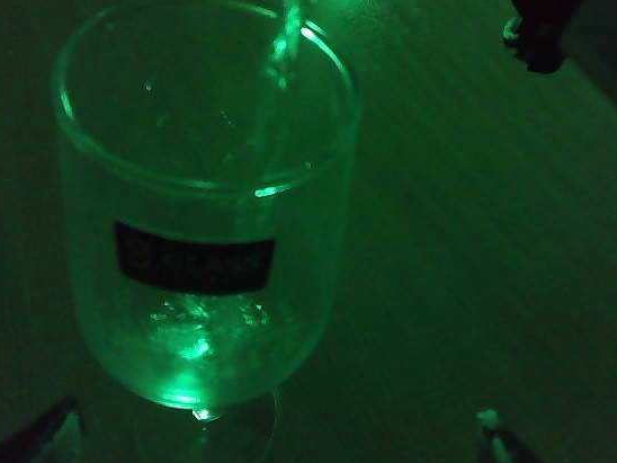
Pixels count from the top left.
the dark label near (x=191, y=258) z-depth	91 mm
Up/down (gripper camera) from the gripper axis to the dark label near (x=191, y=258)	up
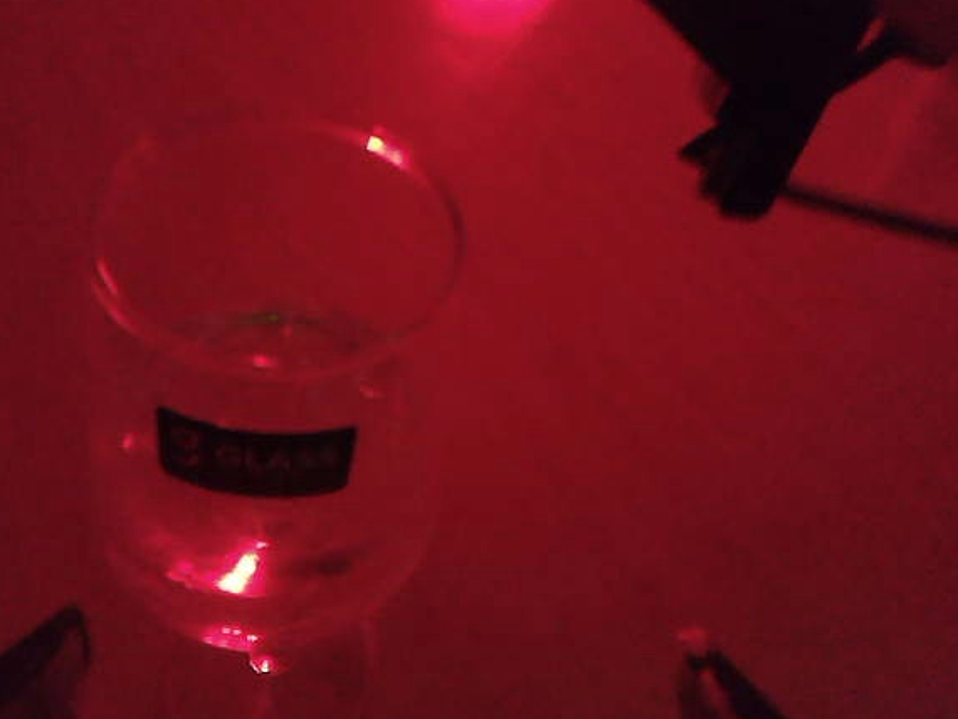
the dark label near (x=257, y=454) z-depth	111 mm
Up/down (gripper camera) from the gripper axis to the dark label near (x=257, y=454)	up
